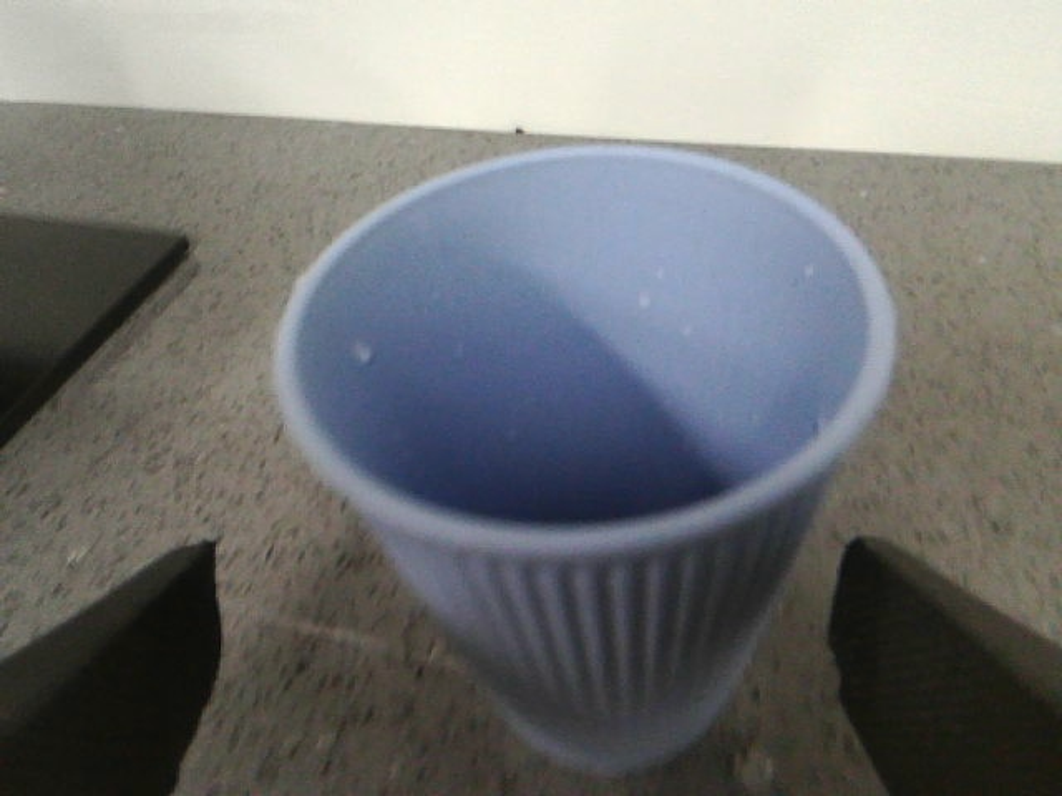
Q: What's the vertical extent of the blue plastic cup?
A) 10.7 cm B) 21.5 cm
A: A
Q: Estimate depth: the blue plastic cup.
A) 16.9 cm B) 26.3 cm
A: A
